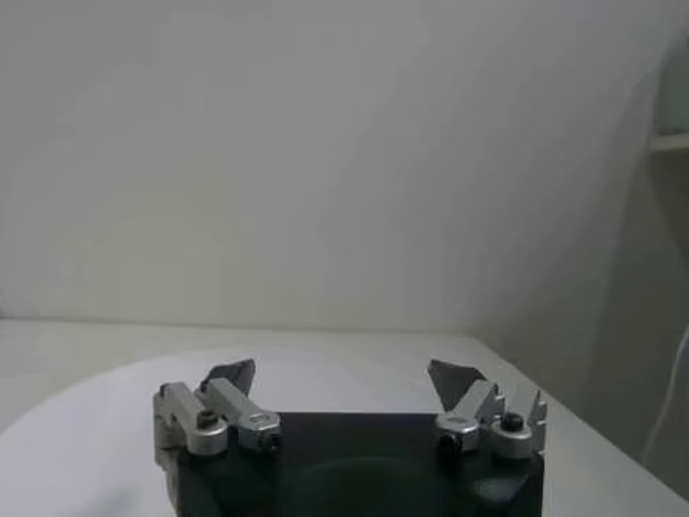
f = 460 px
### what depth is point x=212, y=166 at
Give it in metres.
about 0.566 meters

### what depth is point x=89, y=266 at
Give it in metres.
about 0.562 meters

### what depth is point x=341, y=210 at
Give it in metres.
about 0.597 meters

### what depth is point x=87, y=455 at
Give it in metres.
about 0.280 meters

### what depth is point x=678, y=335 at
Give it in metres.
about 0.702 meters

